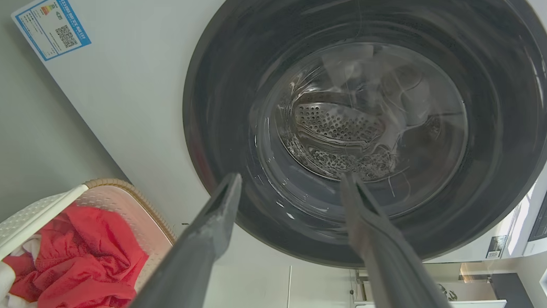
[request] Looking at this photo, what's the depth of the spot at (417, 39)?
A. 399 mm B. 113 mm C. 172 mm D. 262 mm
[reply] D
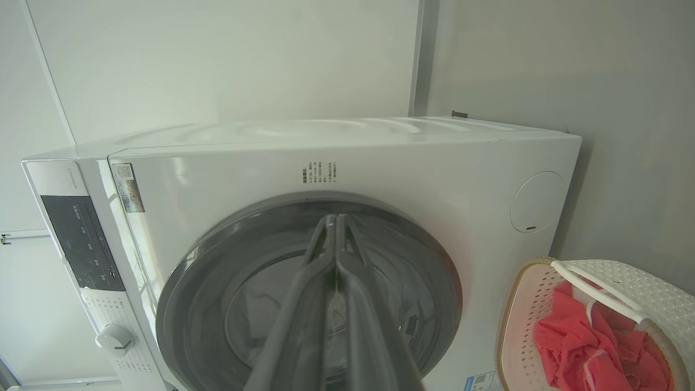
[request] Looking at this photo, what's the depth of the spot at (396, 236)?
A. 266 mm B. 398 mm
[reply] B
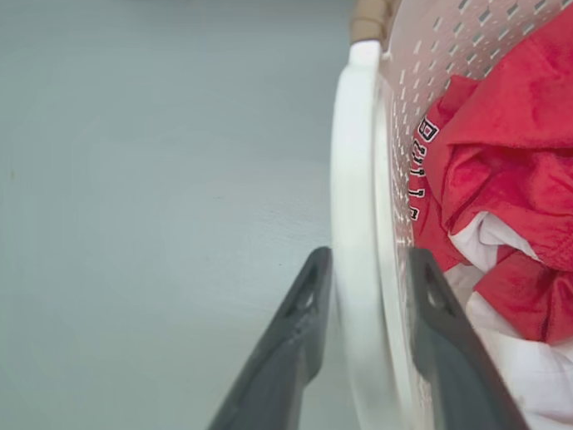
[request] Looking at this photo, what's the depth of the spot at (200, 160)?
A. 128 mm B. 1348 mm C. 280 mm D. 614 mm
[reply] C
